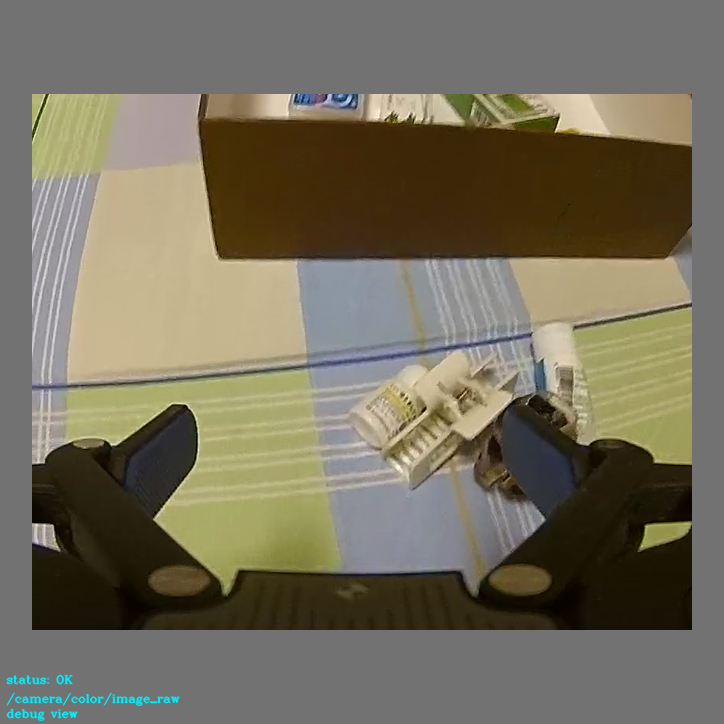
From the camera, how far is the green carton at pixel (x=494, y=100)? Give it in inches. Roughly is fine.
16
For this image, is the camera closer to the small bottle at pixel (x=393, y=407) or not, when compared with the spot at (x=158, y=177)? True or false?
True.
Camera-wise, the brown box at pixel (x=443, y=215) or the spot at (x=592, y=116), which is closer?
brown box at pixel (x=443, y=215)
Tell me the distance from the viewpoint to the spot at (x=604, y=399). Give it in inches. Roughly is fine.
14
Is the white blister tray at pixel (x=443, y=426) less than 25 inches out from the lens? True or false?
True.
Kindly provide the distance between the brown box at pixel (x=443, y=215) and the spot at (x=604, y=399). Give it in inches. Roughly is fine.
6
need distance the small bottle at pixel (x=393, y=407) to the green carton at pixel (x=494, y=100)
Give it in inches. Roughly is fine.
10
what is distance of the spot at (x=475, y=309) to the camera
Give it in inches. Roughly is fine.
15
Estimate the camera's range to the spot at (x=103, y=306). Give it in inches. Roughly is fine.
13
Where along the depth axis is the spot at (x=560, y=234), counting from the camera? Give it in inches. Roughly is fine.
15
